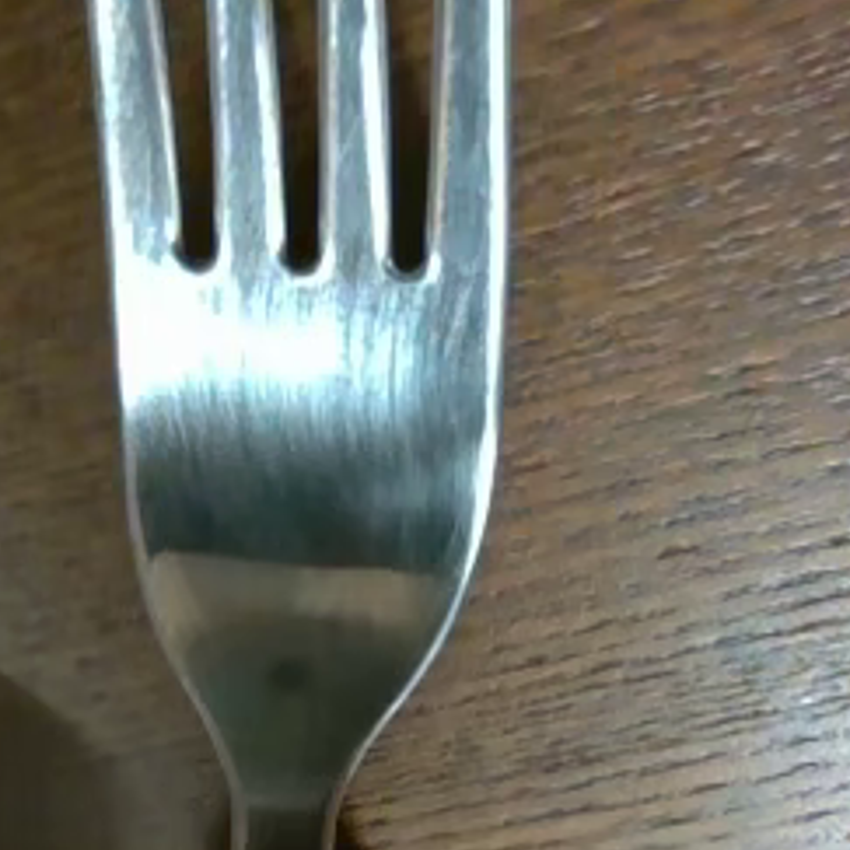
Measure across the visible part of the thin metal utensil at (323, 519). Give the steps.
Actual size ≈ 2.5 cm
Endpoints: (134, 519), (484, 519)
Size in pixels = 484 - 134 = 350 px
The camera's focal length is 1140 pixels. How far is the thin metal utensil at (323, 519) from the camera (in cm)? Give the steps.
Distance = focal length · actual size / size in pixels = 1140 · 2.5 / 350 = 8.1 cm
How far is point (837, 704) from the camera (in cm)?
8.4
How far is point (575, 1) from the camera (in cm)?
6.9
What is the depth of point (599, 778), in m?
0.09
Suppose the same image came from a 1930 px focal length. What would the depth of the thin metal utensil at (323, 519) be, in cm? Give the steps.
Distance = focal length · actual size / size in pixels = 1930 · 2.5 / 350 = 13.8 cm
